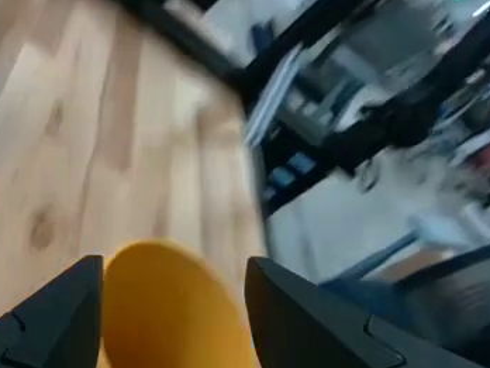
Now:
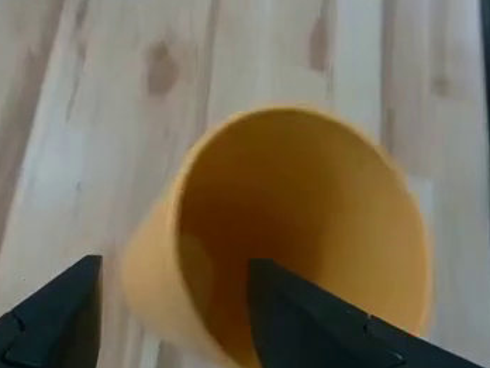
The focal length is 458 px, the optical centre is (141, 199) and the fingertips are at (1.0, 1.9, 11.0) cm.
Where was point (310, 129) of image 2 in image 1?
[178, 265]
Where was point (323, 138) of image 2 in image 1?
[185, 274]
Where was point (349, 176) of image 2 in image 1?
[203, 310]
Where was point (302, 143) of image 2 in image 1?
[171, 276]
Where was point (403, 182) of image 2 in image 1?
[241, 317]
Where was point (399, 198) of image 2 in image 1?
[237, 325]
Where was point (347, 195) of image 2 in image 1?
[201, 324]
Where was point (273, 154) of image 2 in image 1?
[150, 284]
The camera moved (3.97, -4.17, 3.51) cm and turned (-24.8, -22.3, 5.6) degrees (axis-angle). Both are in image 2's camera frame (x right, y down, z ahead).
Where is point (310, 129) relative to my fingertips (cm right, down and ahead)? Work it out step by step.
Match in image 1: (178, 265)
Lens distortion: small
With the camera's turn undone = (178, 265) rotated by (24.8, 22.3, -5.6) degrees = (378, 41)
Parallax in y = 41 − 129 = -88 px
Pixels from centre = 41 − 199 = -158 px
Depth = (focal length × move down − pixels from centre × move ahead) ÷ parallax = (458 × (-4.17) − (-158) × 3.51) ÷ (-88) = (-1909.86 − (-554.58)) ÷ (-88) = -1355.28 ÷ (-88) = 15.4 cm
Right of the camera = (x − centre x) × depth ÷ focal length = (310 − 141) × 15.4 ÷ 458 = 5.7 cm
Down from the camera = (y − centre y) × depth ÷ focal length = (129 − 199) × 15.4 ÷ 458 = -2.4 cm
Offset = (right, down, depth) − fingertips = (5.7, -2.4, 15.4) − (1.0, 1.9, 11.0) = (4.7, -4.3, 4.4) cm
Between the fingers? no
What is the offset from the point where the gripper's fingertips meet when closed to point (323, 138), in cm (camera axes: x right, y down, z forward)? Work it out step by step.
Match in image 1: (185, 274)
Lens distortion: small
With the camera's turn undone = (185, 274) rotated by (24.8, 22.3, -5.6) degrees = (387, 50)
Parallax in y = 50 − 138 = -88 px
Pixels from centre = 50 − 199 = -149 px
Depth = (focal length × move down − pixels from centre × move ahead) ÷ parallax = (458 × (-4.17) − (-149) × 3.51) ÷ (-88) = (-1909.86 − (-522.99)) ÷ (-88) = -1386.87 ÷ (-88) = 15.8 cm
Right of the camera = (x − centre x) × depth ÷ focal length = (323 − 141) × 15.8 ÷ 458 = 6.3 cm
Down from the camera = (y − centre y) × depth ÷ focal length = (138 − 199) × 15.8 ÷ 458 = -2.1 cm
Offset = (right, down, depth) − fingertips = (6.3, -2.1, 15.8) − (1.0, 1.9, 11.0) = (5.3, -4.0, 4.8) cm
Between the fingers? no
